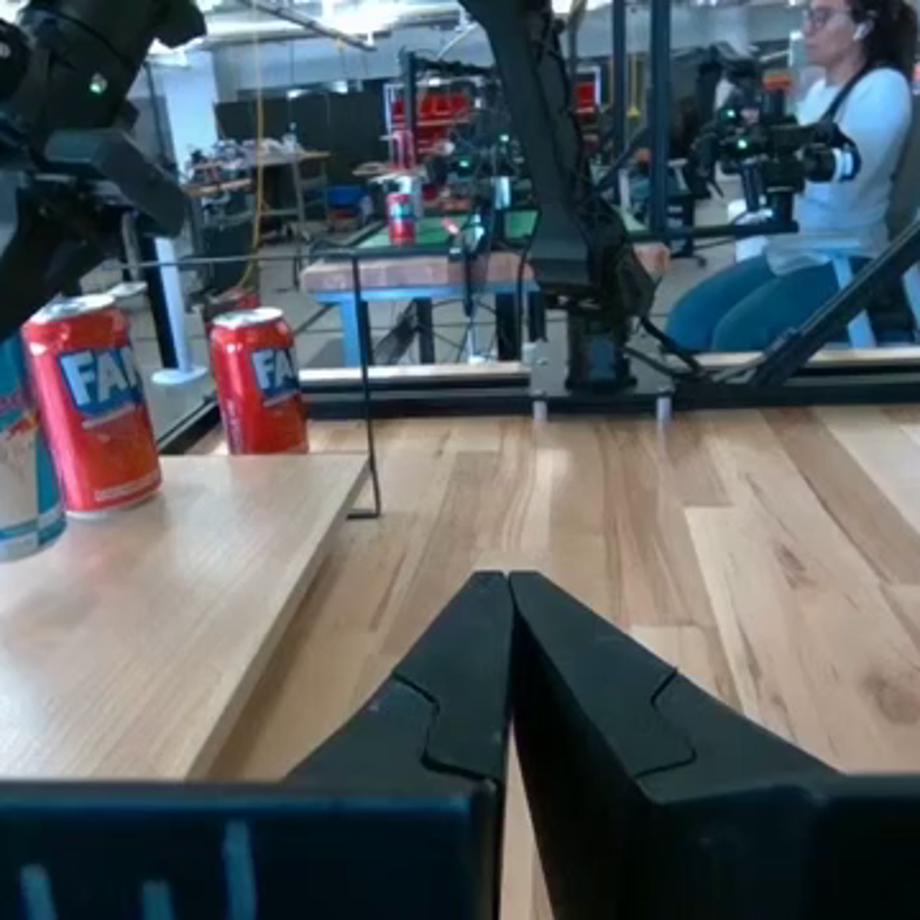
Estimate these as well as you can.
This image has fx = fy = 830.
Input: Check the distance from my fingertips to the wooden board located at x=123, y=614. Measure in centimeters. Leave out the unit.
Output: 32
